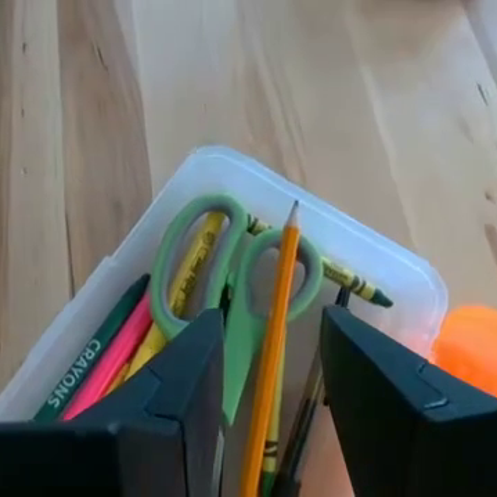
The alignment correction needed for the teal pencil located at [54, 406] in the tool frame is 81mm to the left and 68mm down.
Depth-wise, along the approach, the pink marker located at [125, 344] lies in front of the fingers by 70mm.
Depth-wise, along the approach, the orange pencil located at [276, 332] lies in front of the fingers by 70mm.
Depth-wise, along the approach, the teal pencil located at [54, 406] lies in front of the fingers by 52mm.
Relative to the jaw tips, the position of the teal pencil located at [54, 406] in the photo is lower.
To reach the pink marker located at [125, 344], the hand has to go left.
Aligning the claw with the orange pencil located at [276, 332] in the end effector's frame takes 10mm to the right and 44mm down.
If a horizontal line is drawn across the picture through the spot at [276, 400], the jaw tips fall above it.
